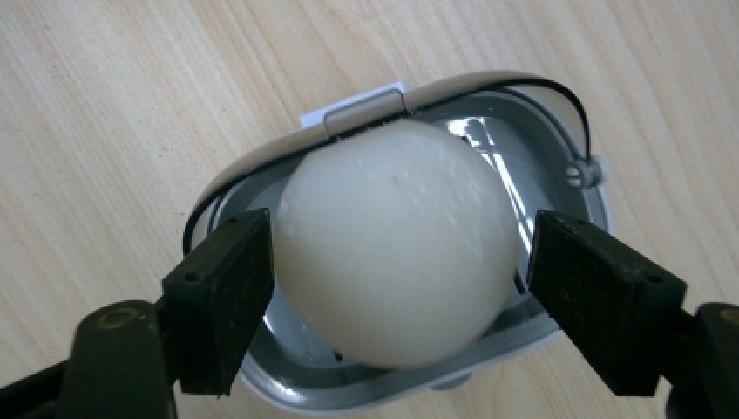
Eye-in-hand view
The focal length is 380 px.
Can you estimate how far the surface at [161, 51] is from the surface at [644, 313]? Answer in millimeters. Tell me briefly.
Approximately 179 mm.
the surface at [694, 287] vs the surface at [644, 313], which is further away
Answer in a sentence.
The surface at [694, 287] lies farther out.
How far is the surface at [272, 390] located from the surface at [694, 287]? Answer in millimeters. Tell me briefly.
approx 191 mm
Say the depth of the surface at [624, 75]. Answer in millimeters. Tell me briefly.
163 mm.
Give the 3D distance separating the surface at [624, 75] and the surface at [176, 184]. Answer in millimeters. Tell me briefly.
About 198 mm, straight-line.
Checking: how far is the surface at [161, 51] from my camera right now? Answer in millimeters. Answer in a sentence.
It's about 153 mm away.
